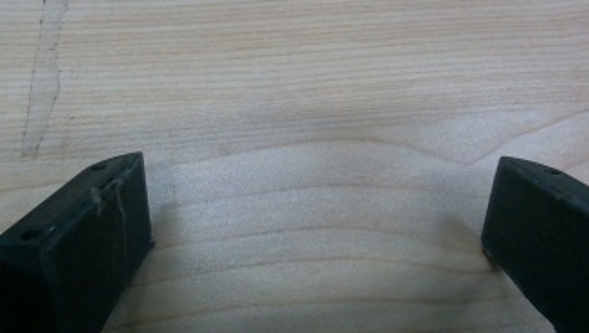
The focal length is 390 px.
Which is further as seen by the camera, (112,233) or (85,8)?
(85,8)

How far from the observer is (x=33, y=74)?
0.117 m

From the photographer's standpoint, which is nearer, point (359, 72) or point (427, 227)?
point (427, 227)

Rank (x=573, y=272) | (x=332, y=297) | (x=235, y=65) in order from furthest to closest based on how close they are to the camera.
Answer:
(x=235, y=65) > (x=332, y=297) > (x=573, y=272)

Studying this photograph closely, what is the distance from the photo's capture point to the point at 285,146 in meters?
0.109

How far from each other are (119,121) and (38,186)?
0.027m

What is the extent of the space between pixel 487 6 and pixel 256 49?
8.1 cm

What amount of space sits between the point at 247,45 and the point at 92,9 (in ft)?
0.185

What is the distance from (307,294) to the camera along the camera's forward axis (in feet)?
0.302

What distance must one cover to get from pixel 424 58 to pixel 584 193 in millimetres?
67

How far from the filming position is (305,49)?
124 millimetres

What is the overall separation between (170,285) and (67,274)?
0.113 feet

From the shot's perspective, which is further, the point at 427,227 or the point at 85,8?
the point at 85,8

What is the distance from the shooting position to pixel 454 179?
0.349 feet

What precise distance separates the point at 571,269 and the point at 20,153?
13.2 cm

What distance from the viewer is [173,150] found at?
10.7 centimetres

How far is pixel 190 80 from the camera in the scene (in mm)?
118

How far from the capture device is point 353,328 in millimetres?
89

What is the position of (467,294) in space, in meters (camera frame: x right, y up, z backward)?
(0.041, -0.030, -0.094)

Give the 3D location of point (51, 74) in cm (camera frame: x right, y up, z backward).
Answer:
(-7.6, 2.9, -11.7)

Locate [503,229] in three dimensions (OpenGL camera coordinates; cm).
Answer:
(4.5, -1.4, -8.5)

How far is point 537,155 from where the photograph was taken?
110 millimetres

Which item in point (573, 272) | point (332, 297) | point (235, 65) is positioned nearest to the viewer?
point (573, 272)
